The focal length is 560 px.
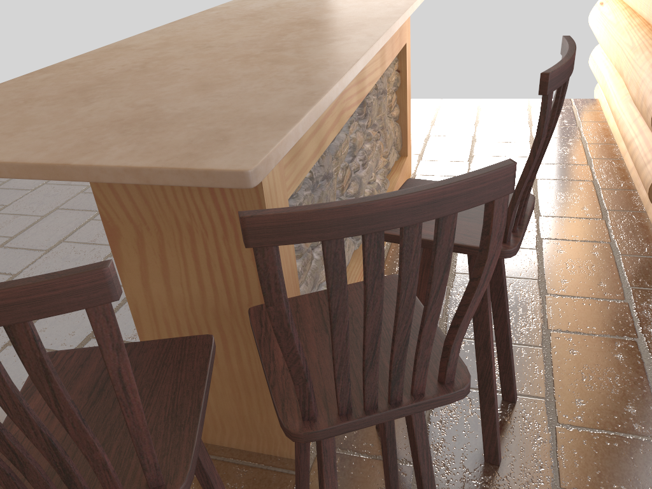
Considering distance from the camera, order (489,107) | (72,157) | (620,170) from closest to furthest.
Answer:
1. (72,157)
2. (620,170)
3. (489,107)

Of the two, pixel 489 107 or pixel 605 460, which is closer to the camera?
pixel 605 460

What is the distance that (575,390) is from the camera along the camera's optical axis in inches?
85.4

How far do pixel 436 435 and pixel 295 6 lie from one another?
2.25 meters

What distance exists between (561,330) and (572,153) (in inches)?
84.0

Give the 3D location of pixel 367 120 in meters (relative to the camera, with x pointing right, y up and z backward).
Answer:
(0.20, 0.62, -2.79)

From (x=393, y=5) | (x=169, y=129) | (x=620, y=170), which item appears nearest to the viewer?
(x=169, y=129)

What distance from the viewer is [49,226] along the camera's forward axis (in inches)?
150

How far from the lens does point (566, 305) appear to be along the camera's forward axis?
8.60ft

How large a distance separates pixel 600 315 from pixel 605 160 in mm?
1882

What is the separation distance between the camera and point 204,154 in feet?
3.73

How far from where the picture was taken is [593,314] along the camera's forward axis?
256 centimetres

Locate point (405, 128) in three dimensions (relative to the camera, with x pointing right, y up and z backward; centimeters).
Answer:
(53, 77, -374)

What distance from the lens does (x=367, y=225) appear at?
762mm

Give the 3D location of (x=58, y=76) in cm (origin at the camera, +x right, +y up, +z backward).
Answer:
(-91, 58, -193)

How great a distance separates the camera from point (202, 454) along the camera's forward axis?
1341 millimetres

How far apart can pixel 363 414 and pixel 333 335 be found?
0.76 ft

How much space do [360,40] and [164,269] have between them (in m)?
1.06

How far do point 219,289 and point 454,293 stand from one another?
1455mm

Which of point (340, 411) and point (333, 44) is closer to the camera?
point (340, 411)

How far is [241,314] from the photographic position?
5.63 ft

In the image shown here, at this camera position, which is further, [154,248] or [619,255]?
[619,255]

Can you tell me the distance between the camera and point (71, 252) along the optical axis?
348 centimetres
